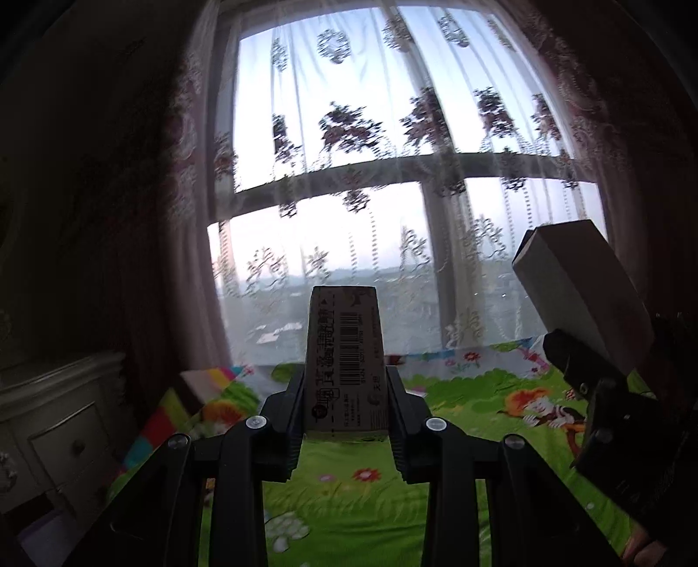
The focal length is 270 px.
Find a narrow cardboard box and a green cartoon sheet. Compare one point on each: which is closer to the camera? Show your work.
Narrow cardboard box: at (345, 349), depth ≈ 11.4 cm
Green cartoon sheet: at (349, 502), depth ≈ 27.4 cm
Depths: 11.4 < 27.4
Closer: narrow cardboard box
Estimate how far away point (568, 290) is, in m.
0.092
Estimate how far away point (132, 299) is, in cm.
47.3
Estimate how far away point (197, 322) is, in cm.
54.2
